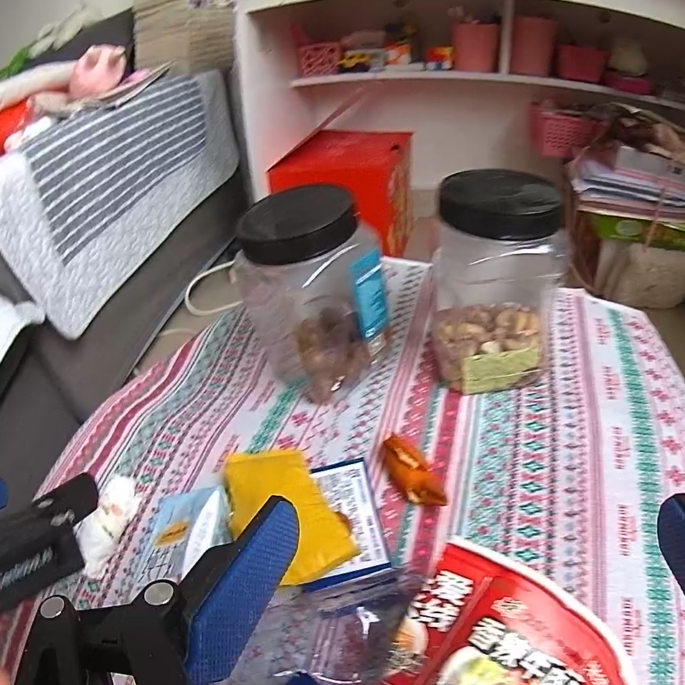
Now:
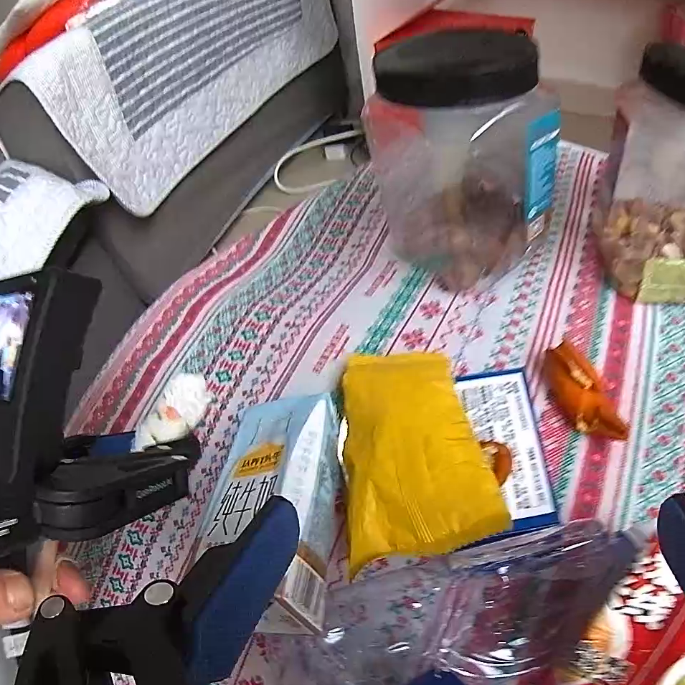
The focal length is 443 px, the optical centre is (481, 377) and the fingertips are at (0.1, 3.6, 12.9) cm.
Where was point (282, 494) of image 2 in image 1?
[200, 547]
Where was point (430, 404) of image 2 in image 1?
[291, 485]
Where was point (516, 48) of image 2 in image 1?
[337, 204]
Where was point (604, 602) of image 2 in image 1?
[405, 615]
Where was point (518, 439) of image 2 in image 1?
[359, 511]
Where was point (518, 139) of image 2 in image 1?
[345, 279]
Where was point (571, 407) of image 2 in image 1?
[403, 484]
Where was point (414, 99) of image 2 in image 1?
[262, 257]
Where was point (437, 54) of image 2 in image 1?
[277, 219]
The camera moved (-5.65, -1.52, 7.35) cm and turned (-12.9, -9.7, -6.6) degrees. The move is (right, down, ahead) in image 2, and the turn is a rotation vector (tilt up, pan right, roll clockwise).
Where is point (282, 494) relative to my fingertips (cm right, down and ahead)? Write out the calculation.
In image 1: (200, 547)
Lens distortion: too large to triangulate
Depth ≈ 16.1 cm
Right of the camera ≈ -8.0 cm
Down from the camera ≈ 4.7 cm
Offset = (right, down, depth) - fingertips = (-8.0, 4.7, 16.1) - (0.1, 3.6, 12.9) = (-8.1, 1.1, 3.2) cm
Would the fingertips close on that exact spot? no
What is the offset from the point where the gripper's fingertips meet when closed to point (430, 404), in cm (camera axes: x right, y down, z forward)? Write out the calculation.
In image 1: (291, 485)
Lens distortion: too large to triangulate
Depth ≈ 21.8 cm
Right of the camera = (x - centre x) · depth / focal length = (430 - 481) · 21.8 / 443 = -2.5 cm
Down from the camera = (y - centre y) · depth / focal length = (404 - 377) · 21.8 / 443 = 1.3 cm
Offset = (right, down, depth) - fingertips = (-2.5, 1.3, 21.8) - (0.1, 3.6, 12.9) = (-2.6, -2.3, 8.9) cm
Would the fingertips close on that exact spot? no
